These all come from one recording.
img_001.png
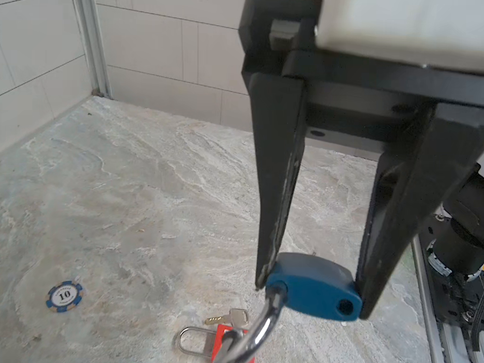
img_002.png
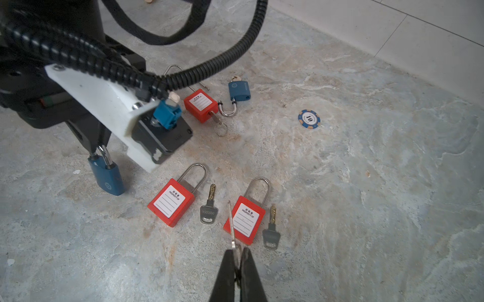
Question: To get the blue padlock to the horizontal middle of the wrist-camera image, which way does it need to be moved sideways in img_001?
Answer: Left

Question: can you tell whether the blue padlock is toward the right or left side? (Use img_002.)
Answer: Left

